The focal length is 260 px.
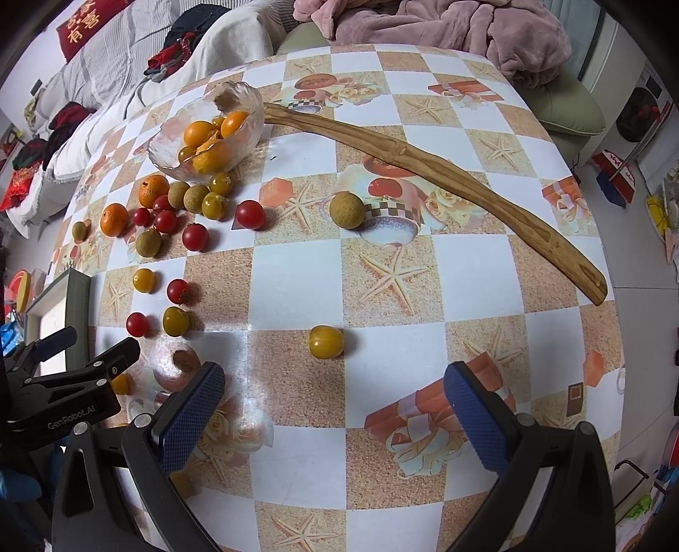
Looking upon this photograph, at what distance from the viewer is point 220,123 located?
225 millimetres

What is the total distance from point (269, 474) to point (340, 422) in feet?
0.212

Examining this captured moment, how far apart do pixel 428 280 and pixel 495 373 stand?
0.080 meters

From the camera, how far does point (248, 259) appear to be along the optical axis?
0.623 feet

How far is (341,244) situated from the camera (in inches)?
7.24

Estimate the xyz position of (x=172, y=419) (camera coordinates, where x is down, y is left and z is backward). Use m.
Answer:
(0.042, 0.052, -0.066)

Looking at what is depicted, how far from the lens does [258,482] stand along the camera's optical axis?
0.141 metres

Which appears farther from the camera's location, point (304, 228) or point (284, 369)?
point (304, 228)

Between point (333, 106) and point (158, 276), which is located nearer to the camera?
point (158, 276)

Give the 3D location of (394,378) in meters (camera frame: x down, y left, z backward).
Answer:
(0.055, -0.038, -0.154)

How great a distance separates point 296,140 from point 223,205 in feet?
0.319

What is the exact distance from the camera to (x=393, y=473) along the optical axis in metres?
0.135

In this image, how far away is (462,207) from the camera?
181mm

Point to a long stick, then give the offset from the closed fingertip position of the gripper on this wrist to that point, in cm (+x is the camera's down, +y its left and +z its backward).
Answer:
[424,166], offset (-13.7, -7.3, -5.6)

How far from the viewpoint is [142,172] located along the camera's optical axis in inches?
9.91

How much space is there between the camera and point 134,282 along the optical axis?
0.181m

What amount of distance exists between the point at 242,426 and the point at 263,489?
50 millimetres

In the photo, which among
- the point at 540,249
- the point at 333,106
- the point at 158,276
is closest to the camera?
the point at 540,249
